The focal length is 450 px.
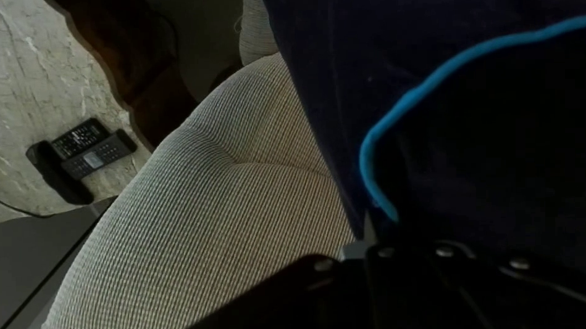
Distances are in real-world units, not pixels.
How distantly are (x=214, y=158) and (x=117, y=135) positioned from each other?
1.343 feet

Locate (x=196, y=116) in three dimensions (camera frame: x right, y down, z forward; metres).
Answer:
(-0.133, -0.066, 0.636)

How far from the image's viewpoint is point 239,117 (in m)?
0.637

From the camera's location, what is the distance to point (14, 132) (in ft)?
3.247

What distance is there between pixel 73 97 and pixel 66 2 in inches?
6.97

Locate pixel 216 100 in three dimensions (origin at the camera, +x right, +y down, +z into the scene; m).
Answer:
(-0.108, -0.091, 0.646)

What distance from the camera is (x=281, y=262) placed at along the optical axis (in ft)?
1.783

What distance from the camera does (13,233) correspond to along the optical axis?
1.382 m

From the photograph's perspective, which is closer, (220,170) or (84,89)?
(220,170)

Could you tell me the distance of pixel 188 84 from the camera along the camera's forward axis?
140.6 centimetres

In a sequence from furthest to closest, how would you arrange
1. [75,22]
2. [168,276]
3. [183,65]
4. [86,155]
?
[183,65]
[86,155]
[75,22]
[168,276]

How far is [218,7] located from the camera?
4.329 ft

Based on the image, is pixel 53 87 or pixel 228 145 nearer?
pixel 228 145

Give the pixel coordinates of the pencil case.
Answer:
[332, 31]

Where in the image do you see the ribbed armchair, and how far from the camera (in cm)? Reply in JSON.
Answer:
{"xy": [210, 215], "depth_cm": 54.7}

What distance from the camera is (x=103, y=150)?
3.093 ft

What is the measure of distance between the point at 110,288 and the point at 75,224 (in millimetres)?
1136

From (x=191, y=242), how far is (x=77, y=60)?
501mm

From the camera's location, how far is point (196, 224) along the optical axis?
539 mm
